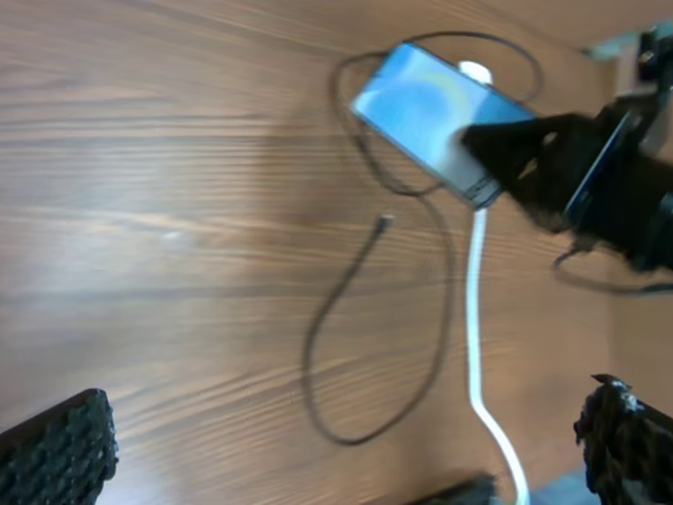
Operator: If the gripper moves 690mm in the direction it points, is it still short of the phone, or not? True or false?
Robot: False.
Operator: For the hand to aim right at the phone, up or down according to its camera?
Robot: Up.
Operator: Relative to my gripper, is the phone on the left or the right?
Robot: Right.
